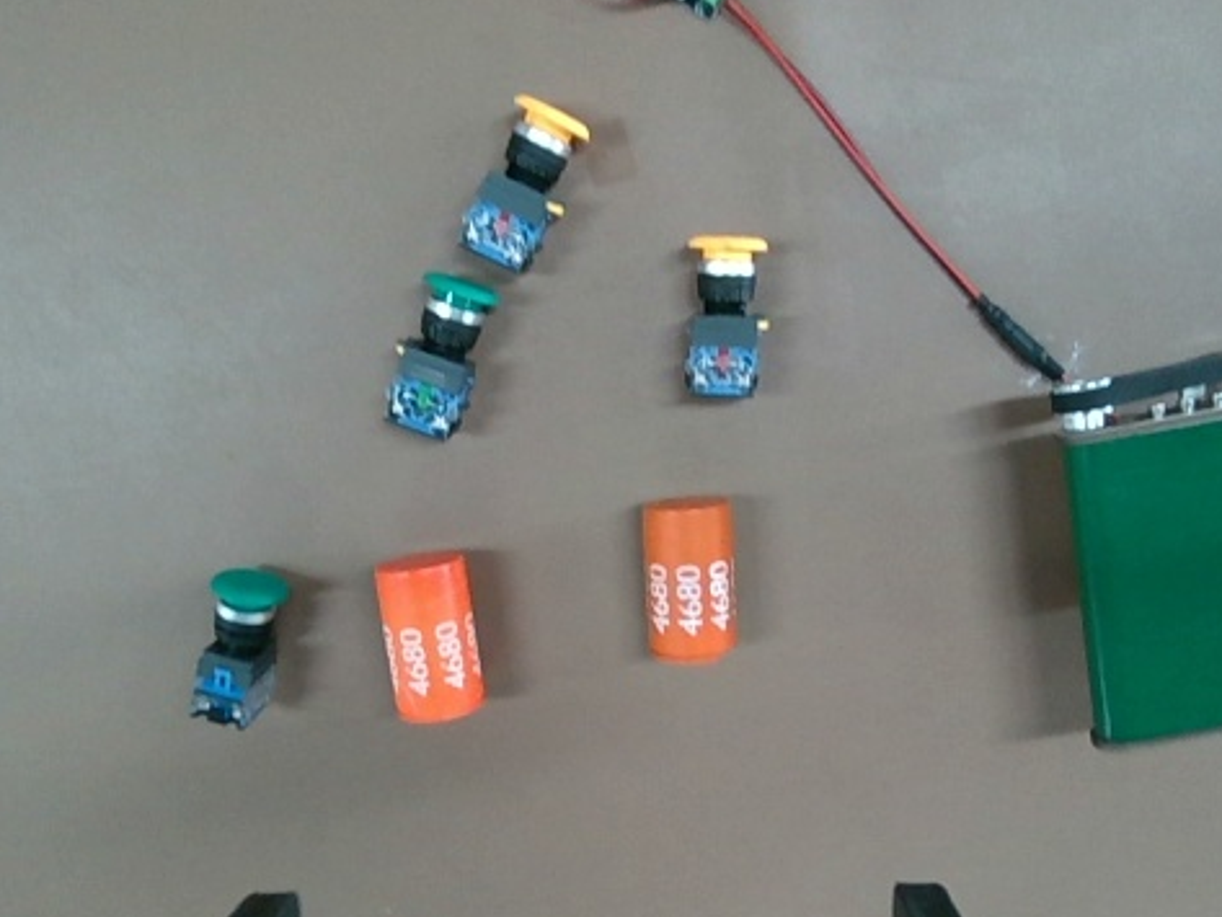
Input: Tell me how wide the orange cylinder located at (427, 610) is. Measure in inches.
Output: 1.7
